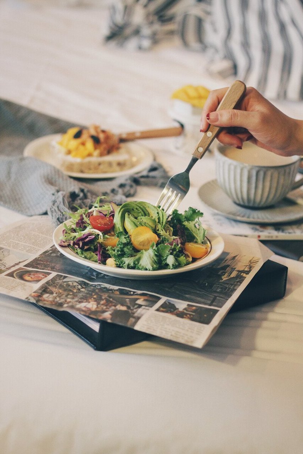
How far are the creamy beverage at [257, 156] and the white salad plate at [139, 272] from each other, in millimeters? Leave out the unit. 409
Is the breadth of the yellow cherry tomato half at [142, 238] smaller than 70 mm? Yes
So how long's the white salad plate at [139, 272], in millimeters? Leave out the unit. 177
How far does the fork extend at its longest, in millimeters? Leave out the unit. 195
